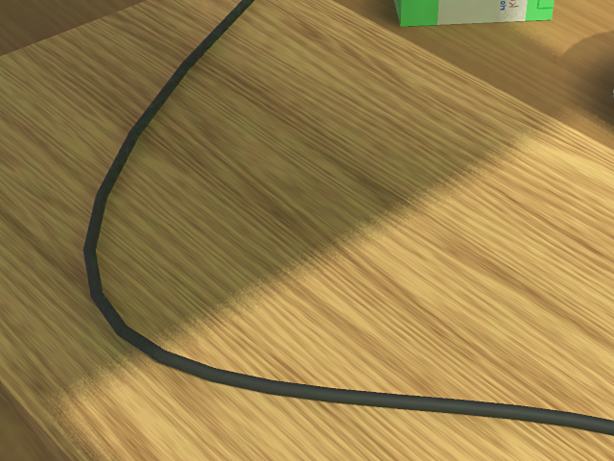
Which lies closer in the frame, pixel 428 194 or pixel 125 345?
pixel 125 345

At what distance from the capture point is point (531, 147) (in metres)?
0.47

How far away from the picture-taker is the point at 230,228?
42.8 cm

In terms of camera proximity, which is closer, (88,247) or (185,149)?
(88,247)

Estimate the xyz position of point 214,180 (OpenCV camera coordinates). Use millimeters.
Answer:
(-35, -19, 451)

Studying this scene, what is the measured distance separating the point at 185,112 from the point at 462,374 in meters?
0.18

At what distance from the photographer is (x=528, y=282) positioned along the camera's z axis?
1.321ft

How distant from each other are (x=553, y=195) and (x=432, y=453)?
0.441ft

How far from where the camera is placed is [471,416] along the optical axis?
1.168 ft

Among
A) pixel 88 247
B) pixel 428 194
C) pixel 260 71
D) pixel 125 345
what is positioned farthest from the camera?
pixel 260 71

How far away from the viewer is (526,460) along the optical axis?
0.34 metres

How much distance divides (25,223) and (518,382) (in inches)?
7.31

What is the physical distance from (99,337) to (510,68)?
0.779 feet

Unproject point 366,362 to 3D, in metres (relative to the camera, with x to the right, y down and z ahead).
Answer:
(0.018, 0.041, 0.374)

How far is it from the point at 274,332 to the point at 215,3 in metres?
0.23

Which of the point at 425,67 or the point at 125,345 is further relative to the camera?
the point at 425,67

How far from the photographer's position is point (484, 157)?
460mm

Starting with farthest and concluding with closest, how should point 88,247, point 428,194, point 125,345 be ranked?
point 428,194
point 88,247
point 125,345

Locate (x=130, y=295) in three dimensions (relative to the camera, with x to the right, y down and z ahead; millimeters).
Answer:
(-59, 22, 401)

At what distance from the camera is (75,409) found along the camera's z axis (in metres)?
0.36

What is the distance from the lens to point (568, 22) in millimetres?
560

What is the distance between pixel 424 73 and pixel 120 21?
0.14 metres

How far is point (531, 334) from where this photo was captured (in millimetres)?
383
